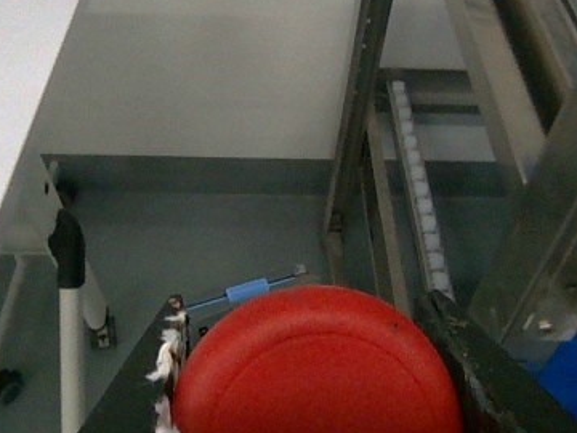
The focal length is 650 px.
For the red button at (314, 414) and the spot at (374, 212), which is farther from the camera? The spot at (374, 212) is further.
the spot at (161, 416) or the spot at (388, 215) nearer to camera The spot at (161, 416) is closer to the camera.
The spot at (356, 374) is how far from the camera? I'd estimate 8.0 centimeters.
